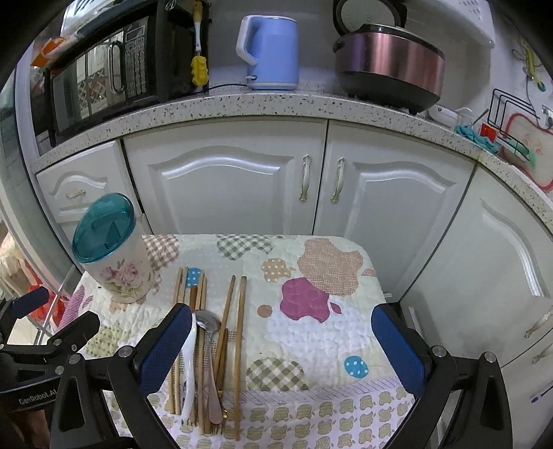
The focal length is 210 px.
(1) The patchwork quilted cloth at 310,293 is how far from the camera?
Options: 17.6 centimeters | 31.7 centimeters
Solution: 31.7 centimeters
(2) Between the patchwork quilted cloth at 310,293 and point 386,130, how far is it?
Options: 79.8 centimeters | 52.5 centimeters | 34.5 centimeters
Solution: 34.5 centimeters
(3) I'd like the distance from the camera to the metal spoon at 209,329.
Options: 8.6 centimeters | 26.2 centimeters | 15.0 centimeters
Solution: 26.2 centimeters
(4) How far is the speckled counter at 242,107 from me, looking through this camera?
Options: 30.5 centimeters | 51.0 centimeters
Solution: 30.5 centimeters
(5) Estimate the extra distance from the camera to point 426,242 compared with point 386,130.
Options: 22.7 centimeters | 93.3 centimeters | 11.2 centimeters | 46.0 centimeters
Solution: 22.7 centimeters
